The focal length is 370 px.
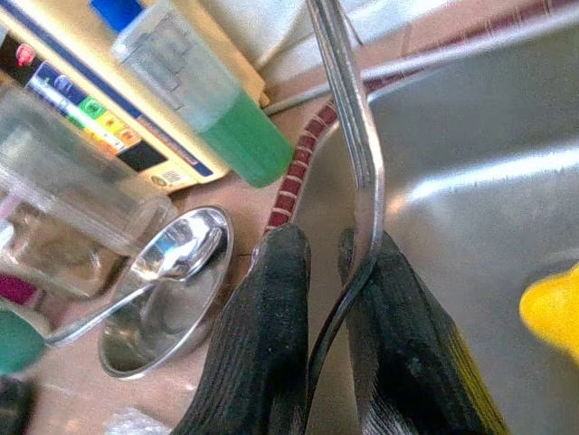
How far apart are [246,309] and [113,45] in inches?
11.12

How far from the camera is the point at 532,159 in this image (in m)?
0.348

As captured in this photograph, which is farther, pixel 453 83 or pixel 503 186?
pixel 503 186

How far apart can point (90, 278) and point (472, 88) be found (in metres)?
0.453

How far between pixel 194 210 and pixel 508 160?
0.316 meters

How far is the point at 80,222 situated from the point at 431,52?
1.297 ft

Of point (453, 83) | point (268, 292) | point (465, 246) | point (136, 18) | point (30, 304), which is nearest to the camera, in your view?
point (268, 292)

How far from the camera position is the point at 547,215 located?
328mm

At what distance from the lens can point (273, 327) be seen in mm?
61

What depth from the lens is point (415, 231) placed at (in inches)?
15.81

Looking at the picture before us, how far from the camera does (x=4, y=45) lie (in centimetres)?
30.1

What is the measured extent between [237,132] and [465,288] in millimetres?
255

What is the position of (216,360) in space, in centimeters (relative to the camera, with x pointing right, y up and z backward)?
(-1.2, -2.4, -5.8)

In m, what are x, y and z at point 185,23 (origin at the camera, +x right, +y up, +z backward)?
(-0.079, 0.146, -0.276)

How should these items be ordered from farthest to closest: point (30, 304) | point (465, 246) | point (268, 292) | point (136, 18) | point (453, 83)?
point (30, 304) → point (465, 246) → point (453, 83) → point (136, 18) → point (268, 292)

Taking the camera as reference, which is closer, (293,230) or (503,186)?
(293,230)

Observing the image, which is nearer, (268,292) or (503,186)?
(268,292)

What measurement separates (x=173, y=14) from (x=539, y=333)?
357 mm

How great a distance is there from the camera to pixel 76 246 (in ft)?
1.368

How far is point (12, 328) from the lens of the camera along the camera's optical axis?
438 millimetres

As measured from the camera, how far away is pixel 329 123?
1.198 ft

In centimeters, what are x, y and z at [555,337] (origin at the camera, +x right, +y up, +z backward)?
(18.8, -8.7, -25.3)

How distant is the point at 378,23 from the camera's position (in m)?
0.375
